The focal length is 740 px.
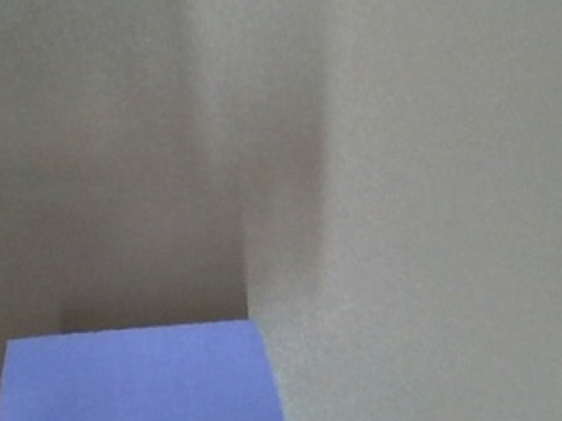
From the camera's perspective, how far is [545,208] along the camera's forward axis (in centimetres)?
19.7

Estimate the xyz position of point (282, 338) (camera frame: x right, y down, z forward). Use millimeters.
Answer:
(0, 33, 190)

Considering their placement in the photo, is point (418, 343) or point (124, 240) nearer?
point (124, 240)

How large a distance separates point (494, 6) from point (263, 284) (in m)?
0.086

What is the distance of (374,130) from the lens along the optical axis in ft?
0.602

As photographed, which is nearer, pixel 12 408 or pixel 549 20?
pixel 12 408

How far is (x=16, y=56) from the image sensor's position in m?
0.163

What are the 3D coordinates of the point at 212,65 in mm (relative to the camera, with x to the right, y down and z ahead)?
(-16, -34, 173)

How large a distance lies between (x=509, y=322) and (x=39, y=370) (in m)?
0.122

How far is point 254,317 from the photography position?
188 mm

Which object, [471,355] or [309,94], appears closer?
[309,94]

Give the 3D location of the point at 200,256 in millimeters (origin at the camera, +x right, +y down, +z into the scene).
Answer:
(-20, 11, 182)

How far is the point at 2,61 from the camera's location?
16.3 centimetres

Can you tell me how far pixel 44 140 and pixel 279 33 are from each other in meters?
0.060

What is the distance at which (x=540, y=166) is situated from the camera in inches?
7.63

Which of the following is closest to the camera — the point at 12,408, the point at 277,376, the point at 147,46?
the point at 12,408

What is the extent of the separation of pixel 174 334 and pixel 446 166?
0.258ft

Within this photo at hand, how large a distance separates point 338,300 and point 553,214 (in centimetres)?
5.9

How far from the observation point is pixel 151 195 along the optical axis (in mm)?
176

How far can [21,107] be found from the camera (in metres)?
0.166

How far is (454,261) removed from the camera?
195mm

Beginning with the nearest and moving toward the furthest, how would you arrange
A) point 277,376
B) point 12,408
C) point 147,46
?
point 12,408 < point 147,46 < point 277,376
